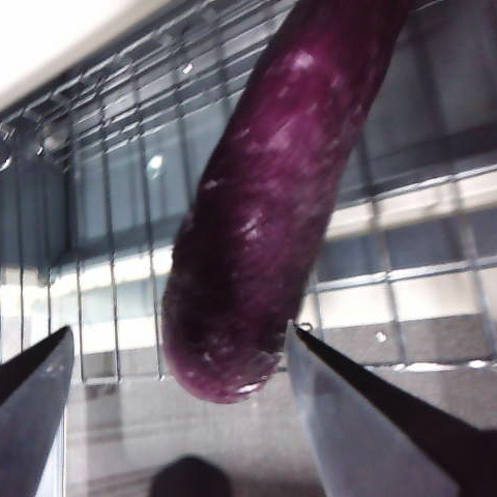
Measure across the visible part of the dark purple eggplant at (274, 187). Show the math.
Physical span ≈ 3.7 cm
Edges: (208, 163), (332, 209)
Span in the image = √((332 − 208)² + (209 − 163)²) = 132 px
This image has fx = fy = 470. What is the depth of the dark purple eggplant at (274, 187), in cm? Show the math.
Depth = focal length × physical span / span in the image = 470 × 3.7 / 132 = 13.2 cm
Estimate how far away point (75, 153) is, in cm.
30.8
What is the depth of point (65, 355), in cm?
11.8
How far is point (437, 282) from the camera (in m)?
0.199
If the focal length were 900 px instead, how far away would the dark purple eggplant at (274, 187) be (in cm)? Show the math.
Depth = focal length × physical span / span in the image = 900 × 3.7 / 132 = 25.2 cm
